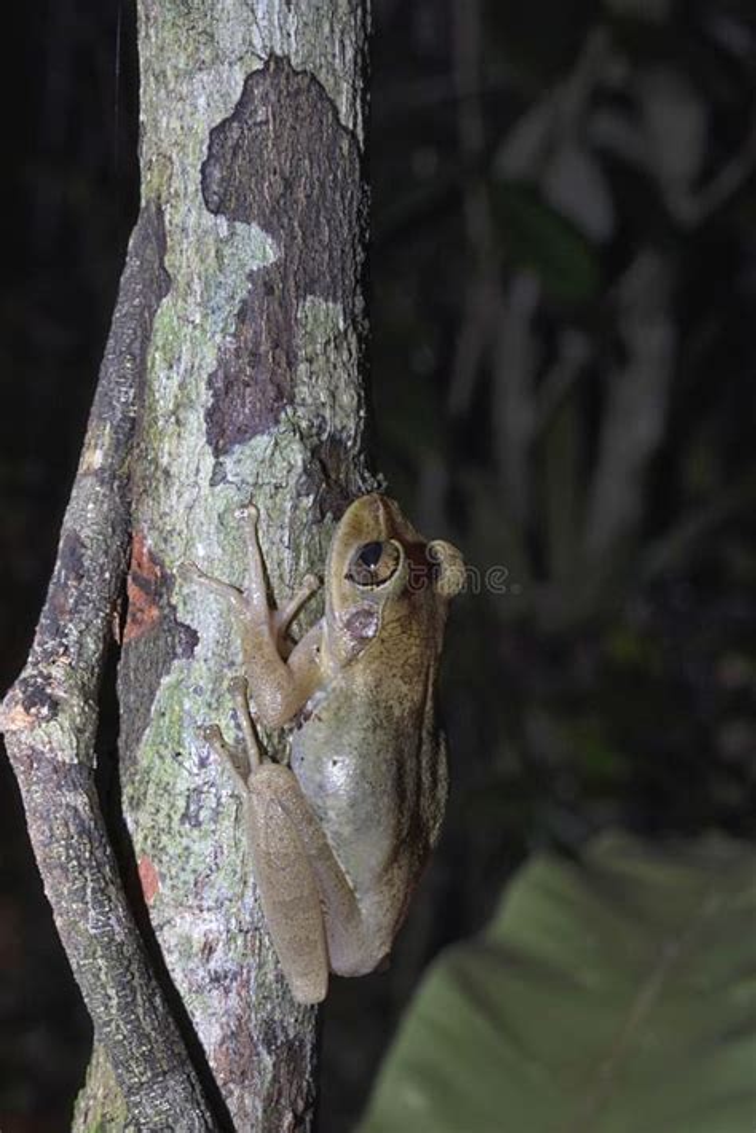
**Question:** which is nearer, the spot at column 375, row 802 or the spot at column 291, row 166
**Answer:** The spot at column 291, row 166

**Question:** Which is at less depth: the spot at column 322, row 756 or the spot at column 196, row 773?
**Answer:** The spot at column 196, row 773

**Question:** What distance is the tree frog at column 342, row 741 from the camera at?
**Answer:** About 286 millimetres

